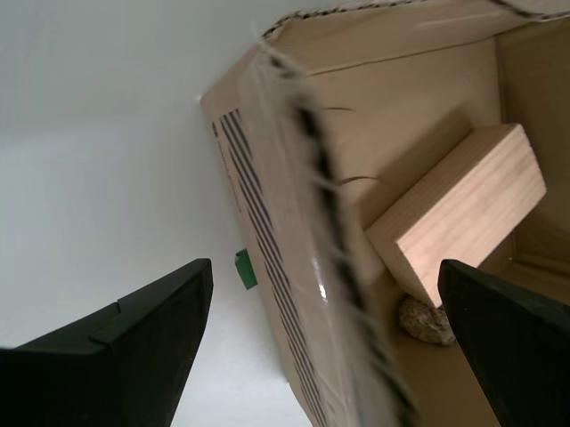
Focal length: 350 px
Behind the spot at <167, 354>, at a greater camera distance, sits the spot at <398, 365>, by 15 cm.
